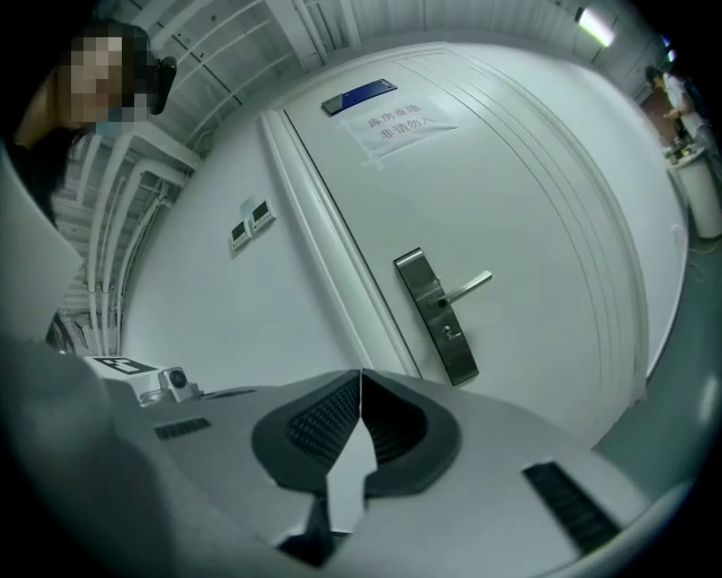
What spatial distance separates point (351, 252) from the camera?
413 mm

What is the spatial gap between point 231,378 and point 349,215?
69.5 cm

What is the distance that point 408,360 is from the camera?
0.372 metres

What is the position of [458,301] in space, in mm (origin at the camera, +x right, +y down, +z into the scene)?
(217, 34, 353)

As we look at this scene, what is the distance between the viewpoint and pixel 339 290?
0.398 meters

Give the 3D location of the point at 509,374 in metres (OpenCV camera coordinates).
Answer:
(0.361, 0.215, 0.313)

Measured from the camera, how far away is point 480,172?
35.1cm

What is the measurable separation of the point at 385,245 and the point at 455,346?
282 millimetres

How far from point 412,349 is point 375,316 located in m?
0.115

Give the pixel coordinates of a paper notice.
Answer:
(395, 121)

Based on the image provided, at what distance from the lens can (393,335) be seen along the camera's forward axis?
0.382 meters

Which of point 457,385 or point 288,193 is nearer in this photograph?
point 457,385

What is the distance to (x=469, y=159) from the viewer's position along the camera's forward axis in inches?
14.06

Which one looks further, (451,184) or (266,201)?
(266,201)

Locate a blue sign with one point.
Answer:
(357, 97)

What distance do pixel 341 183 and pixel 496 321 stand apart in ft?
1.742

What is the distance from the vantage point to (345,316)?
0.385 meters

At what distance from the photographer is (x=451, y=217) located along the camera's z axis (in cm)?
36.5
